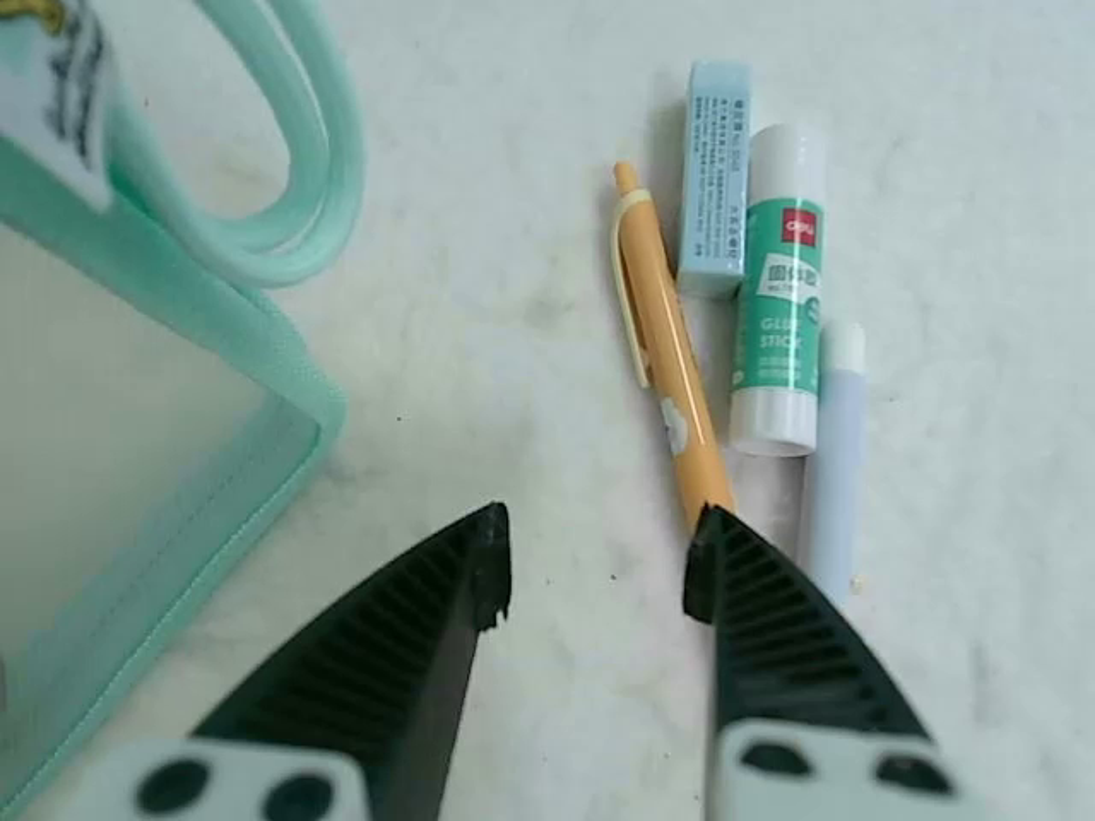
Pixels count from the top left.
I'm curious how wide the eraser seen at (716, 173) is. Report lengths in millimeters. About 15 mm.
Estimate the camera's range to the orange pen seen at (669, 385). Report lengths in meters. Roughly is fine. Somewhere near 0.19 m.
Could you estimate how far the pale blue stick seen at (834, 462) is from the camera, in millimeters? I'd say 180 mm.
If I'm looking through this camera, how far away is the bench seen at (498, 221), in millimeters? 203 mm.
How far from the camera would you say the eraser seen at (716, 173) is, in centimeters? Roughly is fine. The depth is 19 cm.
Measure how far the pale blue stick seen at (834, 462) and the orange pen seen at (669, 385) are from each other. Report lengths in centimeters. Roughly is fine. Estimated: 4 cm.
